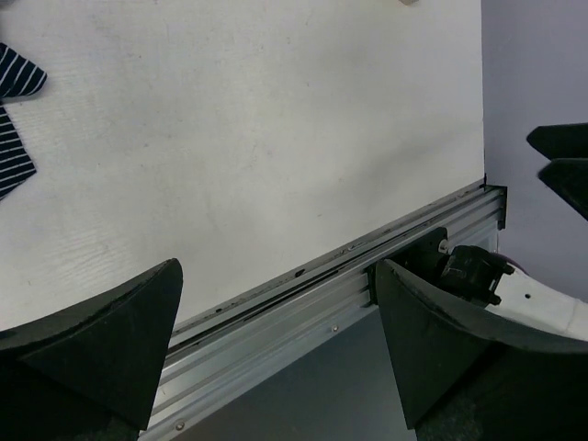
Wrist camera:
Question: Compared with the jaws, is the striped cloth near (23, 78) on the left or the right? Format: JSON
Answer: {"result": "left"}

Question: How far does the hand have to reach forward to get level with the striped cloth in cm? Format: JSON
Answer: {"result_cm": 18.2}

